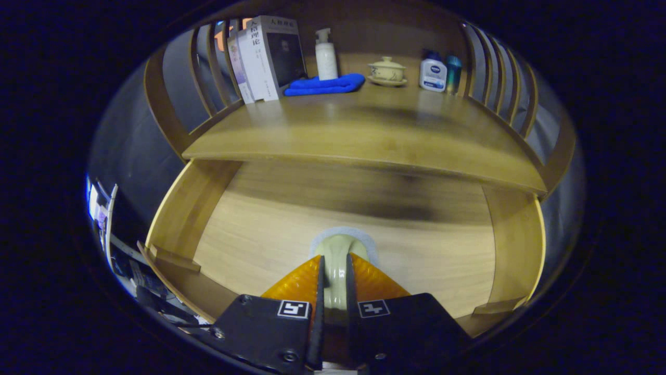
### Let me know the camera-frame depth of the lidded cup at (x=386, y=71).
approximately 9.3 in

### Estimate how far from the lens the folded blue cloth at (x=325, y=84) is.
approximately 9.6 in

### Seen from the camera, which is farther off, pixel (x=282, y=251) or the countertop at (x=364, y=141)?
pixel (x=282, y=251)

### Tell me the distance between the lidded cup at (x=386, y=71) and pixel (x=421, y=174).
approximately 11.2 in

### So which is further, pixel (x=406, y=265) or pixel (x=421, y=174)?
pixel (x=406, y=265)

